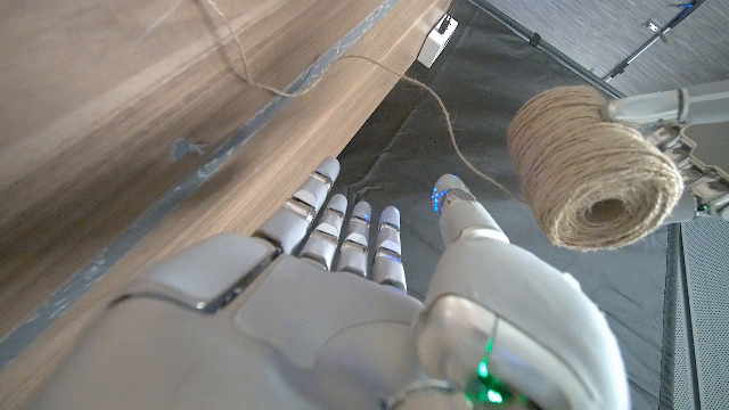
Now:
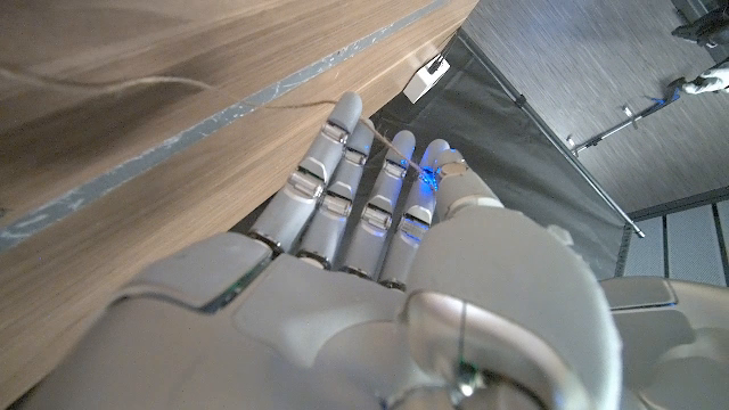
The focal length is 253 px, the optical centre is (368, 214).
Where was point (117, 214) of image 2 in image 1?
[244, 170]
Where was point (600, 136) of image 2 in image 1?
[626, 61]
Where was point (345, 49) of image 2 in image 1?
[381, 8]
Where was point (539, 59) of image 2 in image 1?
[543, 0]
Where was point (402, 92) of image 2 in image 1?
[416, 60]
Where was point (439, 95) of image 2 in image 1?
[451, 54]
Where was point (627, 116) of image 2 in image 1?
[653, 32]
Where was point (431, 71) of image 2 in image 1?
[441, 31]
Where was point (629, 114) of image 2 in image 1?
[655, 29]
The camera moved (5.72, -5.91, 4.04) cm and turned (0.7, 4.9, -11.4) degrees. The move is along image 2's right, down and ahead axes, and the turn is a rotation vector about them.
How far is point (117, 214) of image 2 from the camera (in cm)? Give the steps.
In image 1: (244, 170)
Lens distortion: small
With the camera's turn undone = (244, 170) rotated by (-0.7, -4.9, 11.4) degrees = (228, 144)
Disparity in x = 228 - 117 = 111 px
Pixels from centre = 228 - 368 = -140 px
Depth = (focal length * move right - pixels from centre * move ahead) / disparity = (253 * 5.72 - (-140) * 4.04) / 111 = (1447.16 - (-565.6)) / 111 = 2012.76 / 111 = 18.1 cm
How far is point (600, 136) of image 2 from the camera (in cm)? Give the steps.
In image 1: (626, 61)
Lens distortion: small, but non-square pixels can throw off triangulation
Depth ≈ 164.4 cm
